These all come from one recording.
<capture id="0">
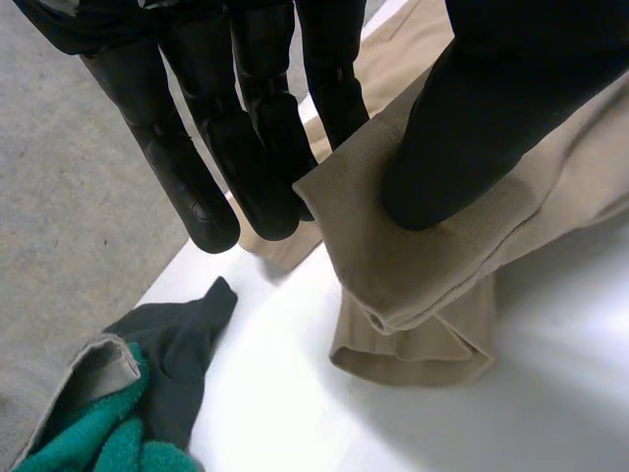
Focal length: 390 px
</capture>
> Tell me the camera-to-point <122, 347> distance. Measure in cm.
27.8cm
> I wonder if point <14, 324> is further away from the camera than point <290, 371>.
yep
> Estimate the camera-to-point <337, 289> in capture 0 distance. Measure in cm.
28.9cm
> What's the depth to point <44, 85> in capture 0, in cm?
54.6cm
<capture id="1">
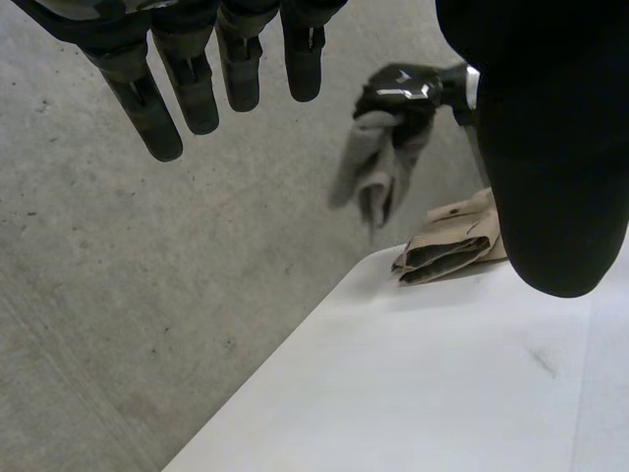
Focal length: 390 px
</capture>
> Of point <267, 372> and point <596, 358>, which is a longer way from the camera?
point <267, 372>
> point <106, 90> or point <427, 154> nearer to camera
point <106, 90>
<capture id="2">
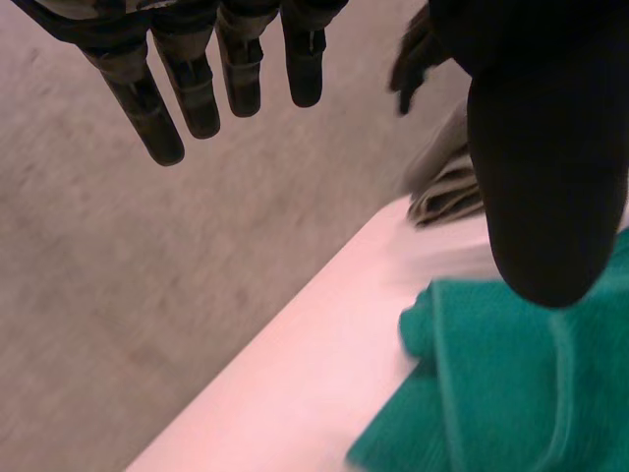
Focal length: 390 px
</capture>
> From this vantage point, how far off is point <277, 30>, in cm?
87.5cm
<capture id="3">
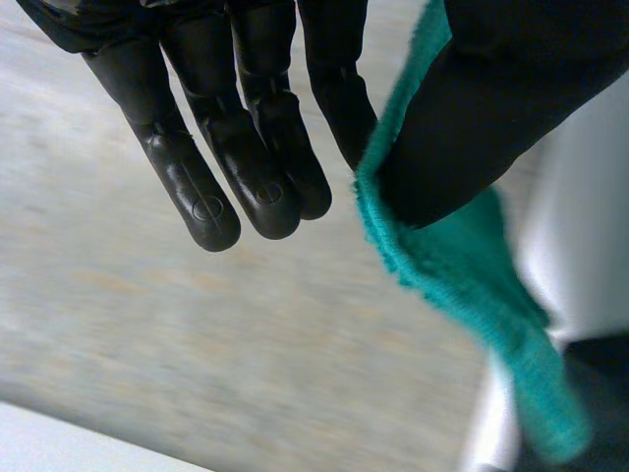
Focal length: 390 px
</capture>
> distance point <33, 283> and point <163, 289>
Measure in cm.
20.9cm
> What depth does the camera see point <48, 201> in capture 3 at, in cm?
60.4cm
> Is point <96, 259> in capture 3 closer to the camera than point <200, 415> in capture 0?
nope
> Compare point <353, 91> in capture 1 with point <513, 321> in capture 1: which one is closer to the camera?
point <513, 321> in capture 1
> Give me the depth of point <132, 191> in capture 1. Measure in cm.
66.0cm
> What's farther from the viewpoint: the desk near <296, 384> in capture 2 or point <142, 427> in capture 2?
point <142, 427> in capture 2
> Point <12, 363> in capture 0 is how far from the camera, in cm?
57.2cm
